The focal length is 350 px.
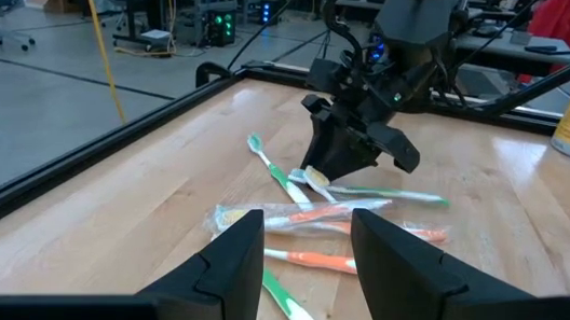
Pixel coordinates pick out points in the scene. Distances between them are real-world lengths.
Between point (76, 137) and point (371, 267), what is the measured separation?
2.564 m

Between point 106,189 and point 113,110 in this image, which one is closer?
point 106,189

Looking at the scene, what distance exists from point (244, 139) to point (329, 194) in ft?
0.561

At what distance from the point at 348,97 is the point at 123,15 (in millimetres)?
5837

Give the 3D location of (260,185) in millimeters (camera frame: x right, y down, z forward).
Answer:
(-28, 30, 402)

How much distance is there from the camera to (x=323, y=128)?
0.389 meters

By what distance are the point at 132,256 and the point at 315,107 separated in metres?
0.263

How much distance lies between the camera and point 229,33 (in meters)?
5.041

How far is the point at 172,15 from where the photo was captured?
475.4cm

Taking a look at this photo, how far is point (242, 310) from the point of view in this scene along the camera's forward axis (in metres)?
0.071

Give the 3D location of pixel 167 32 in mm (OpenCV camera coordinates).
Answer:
(-1557, -1689, 4565)

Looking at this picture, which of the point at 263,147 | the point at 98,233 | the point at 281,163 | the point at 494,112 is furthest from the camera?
the point at 494,112

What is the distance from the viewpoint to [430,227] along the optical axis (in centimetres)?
36.5

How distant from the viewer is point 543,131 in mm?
653

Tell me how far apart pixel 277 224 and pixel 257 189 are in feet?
0.269

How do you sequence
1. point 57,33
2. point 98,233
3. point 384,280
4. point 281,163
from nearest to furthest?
point 384,280 → point 98,233 → point 281,163 → point 57,33

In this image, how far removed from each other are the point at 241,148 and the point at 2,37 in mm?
4922

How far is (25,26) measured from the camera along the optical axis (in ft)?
15.565

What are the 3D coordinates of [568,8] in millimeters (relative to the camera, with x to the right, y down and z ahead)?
(2050, -1103, 2577)

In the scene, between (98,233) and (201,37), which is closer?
(98,233)

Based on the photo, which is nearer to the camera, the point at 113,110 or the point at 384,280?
the point at 384,280

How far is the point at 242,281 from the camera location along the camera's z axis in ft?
0.229

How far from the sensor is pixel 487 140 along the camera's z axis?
1.965 ft
